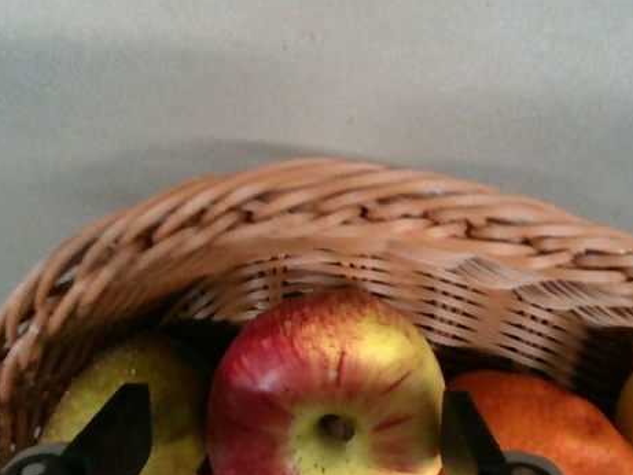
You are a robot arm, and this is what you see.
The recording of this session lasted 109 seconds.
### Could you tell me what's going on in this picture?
A brown wicker basket holding several pieces of fruit sits on a plain grey surface. A red and yellow apple is in the middle, with a yellow-green fruit to its left and an orange-red one to its right. Two dark gripper fingers reach in from the bottom, on either side of the apple.

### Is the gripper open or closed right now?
The gripper is open, with its two dark fingers spread well apart.

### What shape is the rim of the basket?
The part of the rim in view is a rounded curve.

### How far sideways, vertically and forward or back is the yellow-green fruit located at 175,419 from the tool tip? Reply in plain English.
You'd move 3.5 centimeters to the left, 0.4 centimeters up and 0.6 centimeters back.

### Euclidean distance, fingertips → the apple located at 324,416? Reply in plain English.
Looks like 2.0 centimeters.

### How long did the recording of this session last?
109 seconds

